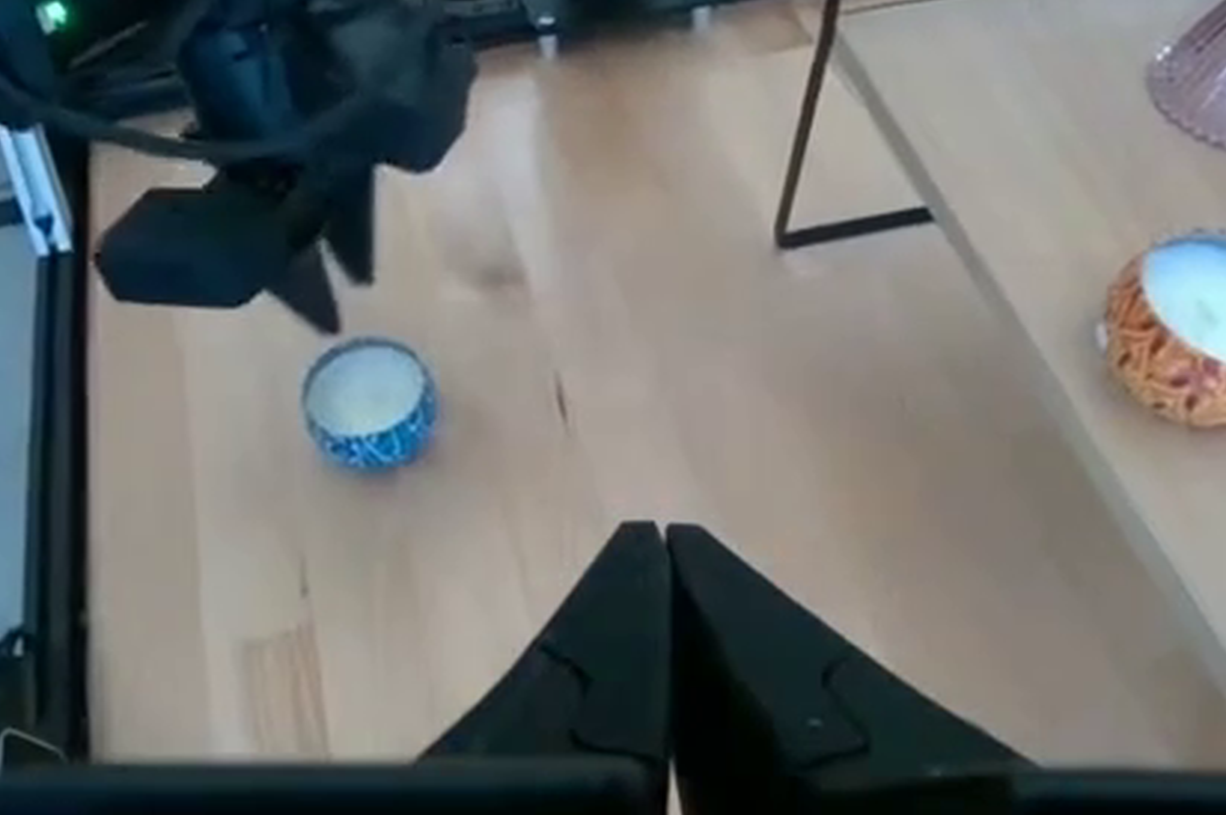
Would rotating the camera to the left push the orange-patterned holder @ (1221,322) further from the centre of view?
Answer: Yes
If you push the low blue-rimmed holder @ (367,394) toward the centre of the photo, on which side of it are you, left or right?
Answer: Left
